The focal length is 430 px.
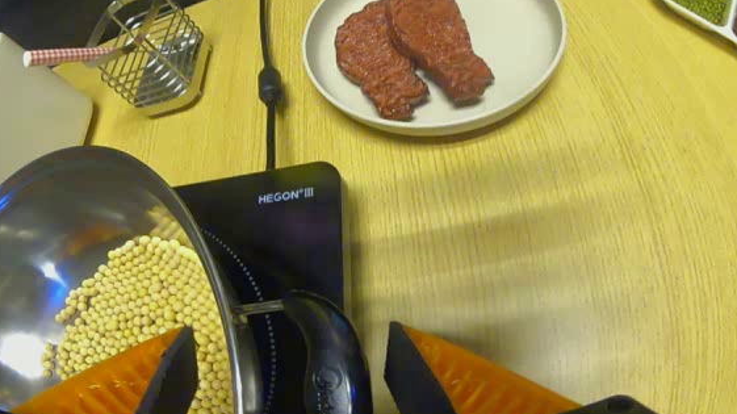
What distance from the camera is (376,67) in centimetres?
30.1

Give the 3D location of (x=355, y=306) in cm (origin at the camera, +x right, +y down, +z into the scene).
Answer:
(-0.6, 7.0, 25.6)

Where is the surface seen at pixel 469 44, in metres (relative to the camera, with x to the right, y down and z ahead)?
(0.081, -0.135, 0.292)

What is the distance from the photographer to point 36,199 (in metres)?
0.208

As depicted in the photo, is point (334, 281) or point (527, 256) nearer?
point (334, 281)

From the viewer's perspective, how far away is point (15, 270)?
21.5 centimetres

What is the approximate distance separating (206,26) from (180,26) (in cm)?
5.6

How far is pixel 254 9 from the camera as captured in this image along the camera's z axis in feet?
1.364

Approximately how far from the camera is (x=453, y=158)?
11.09 inches

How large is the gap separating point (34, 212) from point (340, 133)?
0.752 ft

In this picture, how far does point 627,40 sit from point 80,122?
1.773ft

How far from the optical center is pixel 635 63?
26.5 centimetres

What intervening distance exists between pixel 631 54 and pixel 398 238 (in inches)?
9.66

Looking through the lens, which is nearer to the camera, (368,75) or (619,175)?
(619,175)

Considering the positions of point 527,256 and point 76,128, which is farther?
point 76,128

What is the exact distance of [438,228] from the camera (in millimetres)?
265

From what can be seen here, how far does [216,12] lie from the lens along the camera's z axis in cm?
43.9

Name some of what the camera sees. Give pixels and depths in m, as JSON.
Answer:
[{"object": "plate", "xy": [515, 25], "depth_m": 0.303}, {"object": "induction cooktop", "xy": [287, 230], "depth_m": 0.222}]
